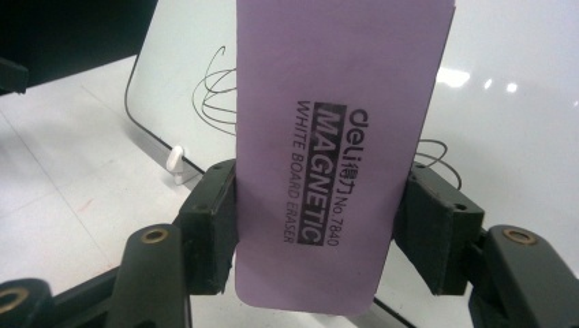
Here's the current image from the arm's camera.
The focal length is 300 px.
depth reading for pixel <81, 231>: 23.1 centimeters
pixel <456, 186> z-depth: 14.3 centimeters
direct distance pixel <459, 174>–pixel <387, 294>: 7.2 centimeters
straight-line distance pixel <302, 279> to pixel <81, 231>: 21.5 centimeters
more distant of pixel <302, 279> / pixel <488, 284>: pixel <302, 279>
